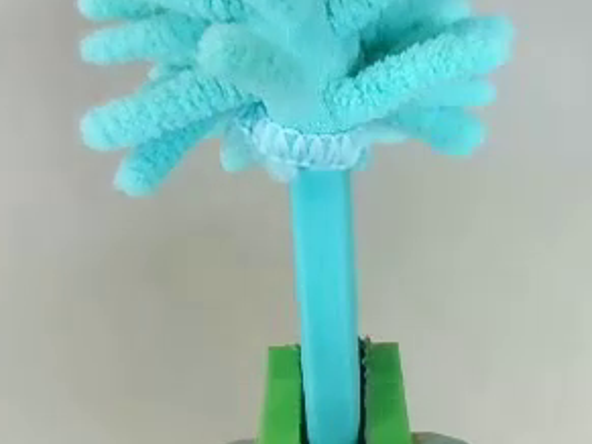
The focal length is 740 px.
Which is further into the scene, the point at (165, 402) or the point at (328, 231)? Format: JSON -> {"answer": "point at (165, 402)"}
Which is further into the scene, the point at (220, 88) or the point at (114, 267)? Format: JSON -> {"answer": "point at (114, 267)"}
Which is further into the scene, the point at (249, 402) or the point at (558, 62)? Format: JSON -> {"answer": "point at (249, 402)"}
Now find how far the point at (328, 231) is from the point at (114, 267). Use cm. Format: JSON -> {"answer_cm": 18.6}
